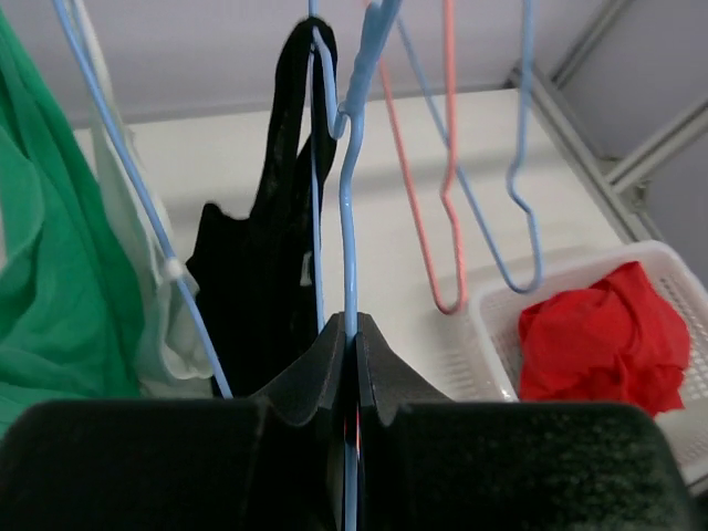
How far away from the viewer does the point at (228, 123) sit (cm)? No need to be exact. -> 66cm
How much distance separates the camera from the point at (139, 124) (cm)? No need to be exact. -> 63cm
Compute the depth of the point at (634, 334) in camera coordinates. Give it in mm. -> 475mm
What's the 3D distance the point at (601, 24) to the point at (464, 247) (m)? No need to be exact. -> 0.53m
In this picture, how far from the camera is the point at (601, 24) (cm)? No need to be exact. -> 79cm
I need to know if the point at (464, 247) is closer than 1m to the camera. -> yes
